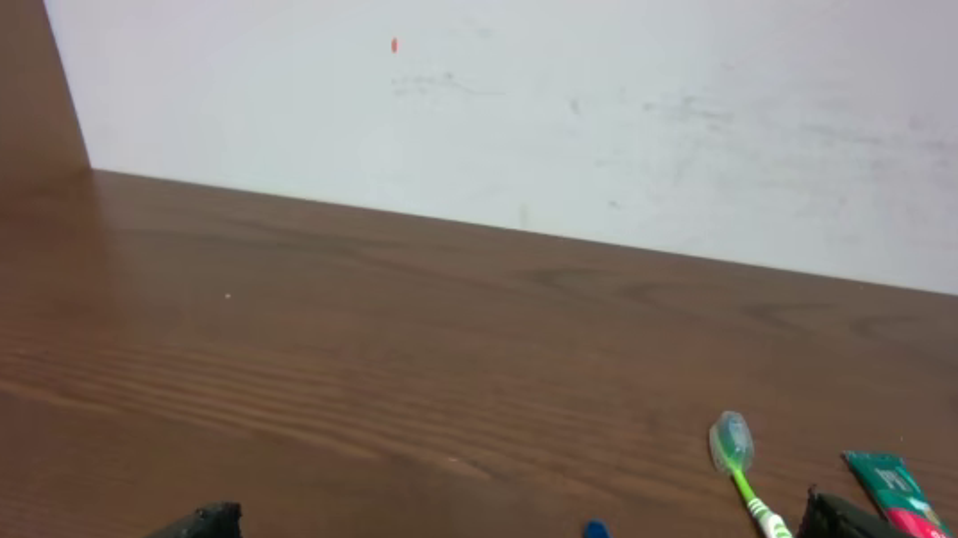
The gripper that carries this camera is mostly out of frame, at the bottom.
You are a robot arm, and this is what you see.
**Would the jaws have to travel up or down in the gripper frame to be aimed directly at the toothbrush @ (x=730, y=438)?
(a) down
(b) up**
a

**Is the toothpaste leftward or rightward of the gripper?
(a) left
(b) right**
b

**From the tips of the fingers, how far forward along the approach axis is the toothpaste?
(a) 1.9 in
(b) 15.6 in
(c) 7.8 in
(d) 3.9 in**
c

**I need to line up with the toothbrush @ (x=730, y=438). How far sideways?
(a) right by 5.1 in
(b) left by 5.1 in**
a

